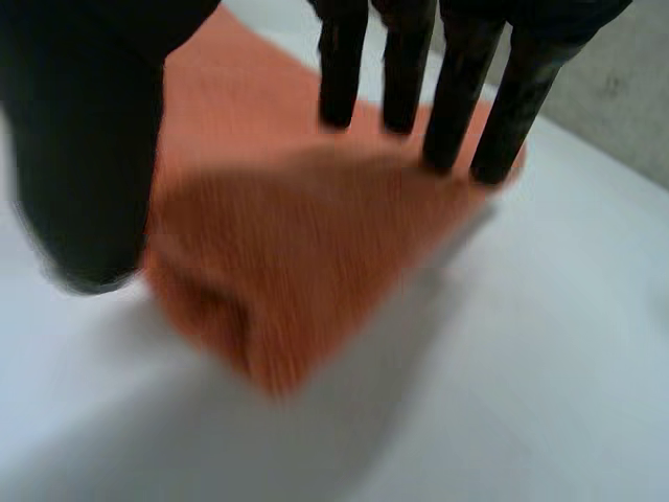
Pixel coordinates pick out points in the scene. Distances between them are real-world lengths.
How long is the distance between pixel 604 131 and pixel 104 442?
652 millimetres

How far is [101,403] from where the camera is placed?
112 millimetres

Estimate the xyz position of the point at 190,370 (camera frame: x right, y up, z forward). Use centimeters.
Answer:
(-4.3, -3.7, 12.5)

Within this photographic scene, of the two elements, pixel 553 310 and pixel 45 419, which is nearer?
pixel 45 419

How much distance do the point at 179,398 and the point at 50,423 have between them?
0.031 metres

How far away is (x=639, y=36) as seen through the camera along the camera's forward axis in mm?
499

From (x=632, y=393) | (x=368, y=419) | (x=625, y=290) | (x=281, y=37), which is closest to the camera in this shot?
(x=368, y=419)

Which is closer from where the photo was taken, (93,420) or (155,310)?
(93,420)

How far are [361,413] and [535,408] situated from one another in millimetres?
76

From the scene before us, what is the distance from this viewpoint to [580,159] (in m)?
0.471

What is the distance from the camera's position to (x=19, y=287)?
4.97 inches

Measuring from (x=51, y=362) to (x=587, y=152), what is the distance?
59.9 cm

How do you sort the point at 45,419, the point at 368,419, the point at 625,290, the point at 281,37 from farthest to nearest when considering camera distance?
the point at 281,37 → the point at 625,290 → the point at 368,419 → the point at 45,419

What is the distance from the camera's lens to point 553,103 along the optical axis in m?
0.577

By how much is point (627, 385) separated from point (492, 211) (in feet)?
0.417

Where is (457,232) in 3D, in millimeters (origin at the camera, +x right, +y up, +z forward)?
(73, 9, 239)

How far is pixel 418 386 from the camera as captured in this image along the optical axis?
14.9 centimetres

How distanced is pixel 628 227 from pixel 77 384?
0.410 meters

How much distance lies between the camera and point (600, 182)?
0.428 meters

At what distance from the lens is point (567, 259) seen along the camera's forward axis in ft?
0.865

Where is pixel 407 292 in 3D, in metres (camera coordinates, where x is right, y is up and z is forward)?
(0.034, -0.020, 0.185)

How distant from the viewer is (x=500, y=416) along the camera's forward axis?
15.1cm

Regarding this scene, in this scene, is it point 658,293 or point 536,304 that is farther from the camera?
point 658,293
